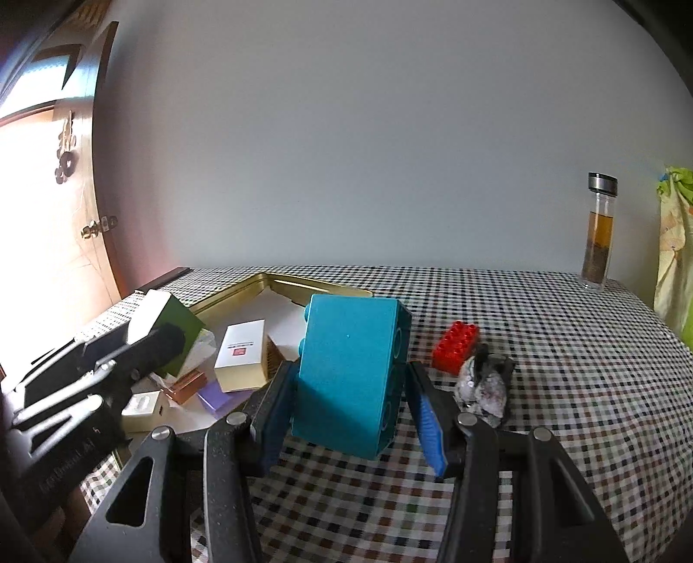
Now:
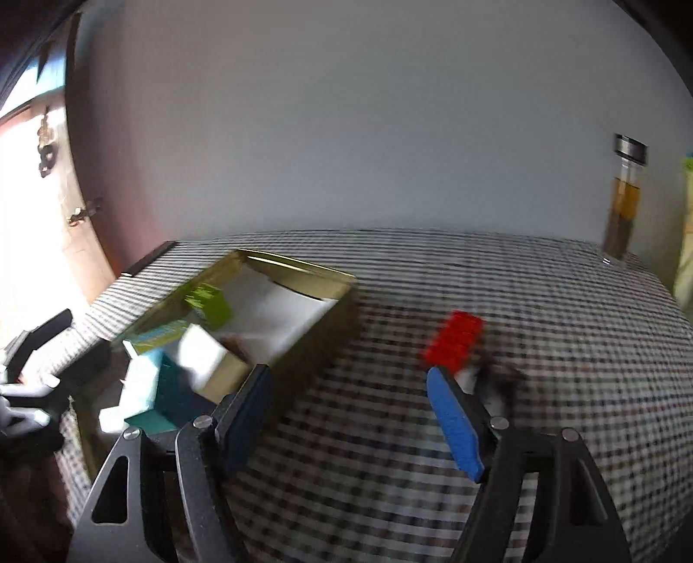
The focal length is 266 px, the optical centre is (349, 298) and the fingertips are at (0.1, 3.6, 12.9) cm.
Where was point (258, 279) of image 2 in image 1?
[282, 301]
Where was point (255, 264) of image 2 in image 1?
[279, 287]
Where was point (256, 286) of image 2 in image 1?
[279, 307]
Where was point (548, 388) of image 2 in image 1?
[537, 378]
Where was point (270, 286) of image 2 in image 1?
[293, 307]
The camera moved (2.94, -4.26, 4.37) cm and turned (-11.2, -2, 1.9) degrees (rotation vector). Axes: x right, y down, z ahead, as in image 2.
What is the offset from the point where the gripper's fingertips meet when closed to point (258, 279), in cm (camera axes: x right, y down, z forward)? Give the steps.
In image 1: (282, 301)
Lens distortion: small
Corrected for the turn = (282, 301) rotated by (11.2, 2, -1.9) degrees = (290, 251)
Parallax in x = 290 - 258 = 32 px
Pixels from centre = 290 - 349 = -59 px
Depth = (focal length · move right - pixels from centre · move ahead) / parallax = (266 · 2.94 - (-59) · 4.37) / 32 = (782.04 - (-257.83)) / 32 = 1039.87 / 32 = 32.5 cm
Right of the camera ≈ -11.6 cm
Down from the camera ≈ -2.4 cm
Offset = (right, down, depth) - fingertips = (-11.6, -2.4, 32.5) - (0.1, 3.6, 12.9) = (-11.7, -6.0, 19.6) cm
Between the fingers? no
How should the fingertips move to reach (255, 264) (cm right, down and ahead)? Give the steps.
In image 1: (279, 287)
Lens distortion: too large to triangulate
Depth by eye ≈ 32.6 cm
Right of the camera ≈ -12.1 cm
Down from the camera ≈ -4.3 cm
Offset = (right, down, depth) - fingertips = (-12.1, -4.3, 32.6) - (0.1, 3.6, 12.9) = (-12.2, -7.9, 19.7) cm
Between the fingers? no
